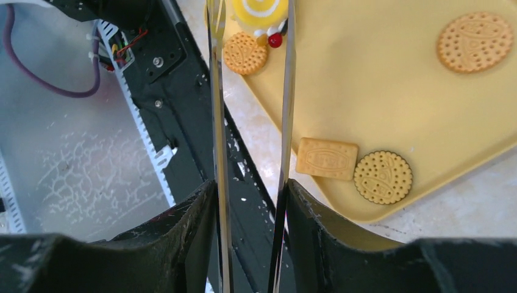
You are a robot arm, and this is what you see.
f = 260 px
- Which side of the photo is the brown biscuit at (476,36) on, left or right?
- right
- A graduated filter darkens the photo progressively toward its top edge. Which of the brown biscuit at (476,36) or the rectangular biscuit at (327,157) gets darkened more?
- the brown biscuit
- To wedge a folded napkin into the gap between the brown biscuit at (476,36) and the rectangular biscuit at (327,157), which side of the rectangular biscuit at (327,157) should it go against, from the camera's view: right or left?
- right
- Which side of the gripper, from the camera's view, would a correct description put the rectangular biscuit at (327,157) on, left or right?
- right
